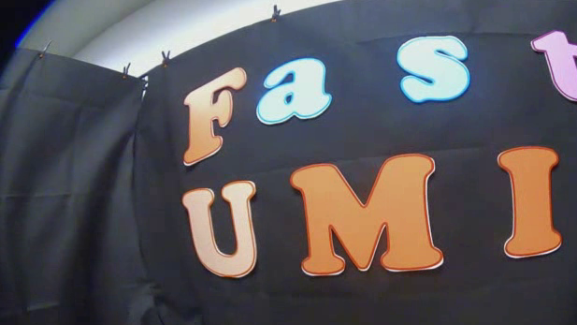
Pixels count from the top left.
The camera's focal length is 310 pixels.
<question>How much farther into the scene does the spot at pixel [180, 88] lie than the spot at pixel [292, 151]?
A. 6 inches
B. 11 inches
C. 2 inches
D. 4 inches</question>
<answer>B</answer>
<question>quick q: the spot at pixel [367, 212] under 20 inches from the cam?
A. No
B. Yes</question>
<answer>A</answer>
<question>Please compute the straight-line distance between the spot at pixel [160, 134] and the spot at pixel [391, 197].
A. 35 inches
B. 50 inches</question>
<answer>A</answer>
<question>What distance is the spot at pixel [268, 97] from the camera at?
A. 21 inches
B. 13 inches
C. 36 inches</question>
<answer>C</answer>
<question>How far back from the lens is the spot at pixel [248, 190]?
A. 34 inches
B. 87 inches
C. 54 inches
D. 138 inches</question>
<answer>A</answer>
<question>Give the 3D distance separating the spot at pixel [292, 151] and the spot at pixel [268, 97].
A. 15 inches
B. 8 inches</question>
<answer>B</answer>
<question>For this image, determine the depth of the spot at pixel [391, 197].
A. 12 inches
B. 27 inches</question>
<answer>B</answer>
